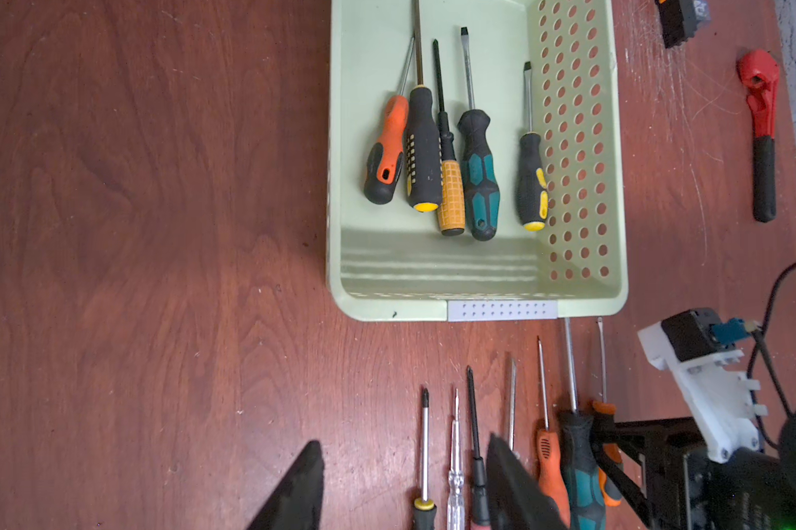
From the camera's viewpoint, should the black-and-yellow screwdriver at (423, 161) be moved right or left to close the sideways gap to the orange-handled screwdriver at (550, 477)?
=> Right.
In the camera's image, would moving the black-and-yellow screwdriver at (423, 161) straight to the right head it toward the orange-handled screwdriver at (550, 477)?
=> Yes.
